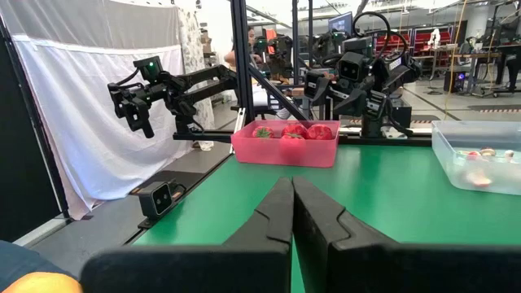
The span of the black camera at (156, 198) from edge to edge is 2.2 in.
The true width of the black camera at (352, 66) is 2.4 in.
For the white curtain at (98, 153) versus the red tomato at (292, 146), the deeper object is the white curtain.
